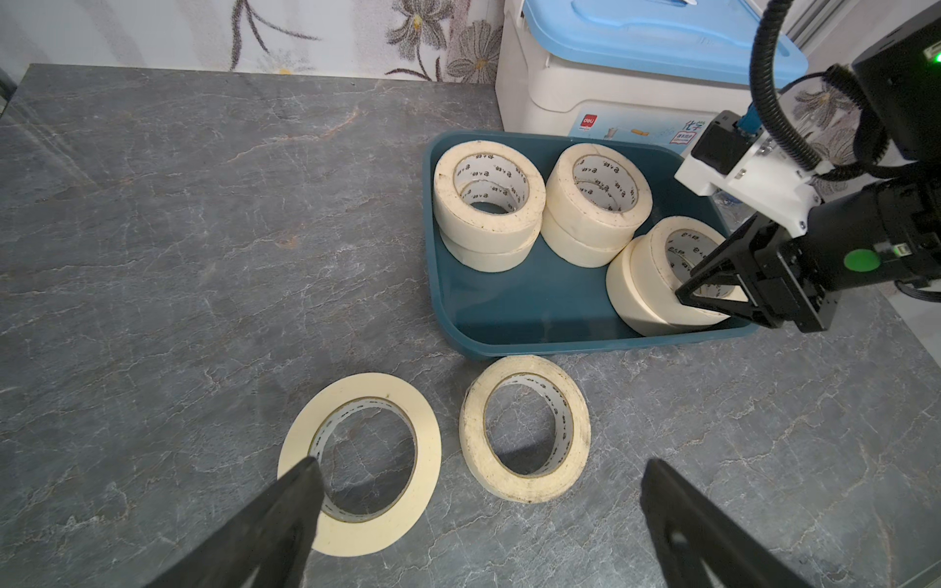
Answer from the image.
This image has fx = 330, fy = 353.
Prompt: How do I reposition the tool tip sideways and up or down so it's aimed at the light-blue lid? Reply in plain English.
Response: Approximately 19.9 centimetres to the right and 15.3 centimetres up.

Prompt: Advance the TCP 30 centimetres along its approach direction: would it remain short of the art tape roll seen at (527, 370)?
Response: No

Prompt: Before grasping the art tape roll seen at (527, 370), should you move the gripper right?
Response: Yes

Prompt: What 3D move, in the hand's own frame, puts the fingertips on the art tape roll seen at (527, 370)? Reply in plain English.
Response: The fingertips will meet the art tape roll seen at (527, 370) after a gripper-frame move of 4.5 centimetres to the right, 10.9 centimetres down and 17.4 centimetres forward.

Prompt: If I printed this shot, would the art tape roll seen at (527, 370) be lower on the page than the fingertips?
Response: No.

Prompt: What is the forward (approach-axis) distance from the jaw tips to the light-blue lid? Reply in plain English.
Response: About 34.7 centimetres, forward only.

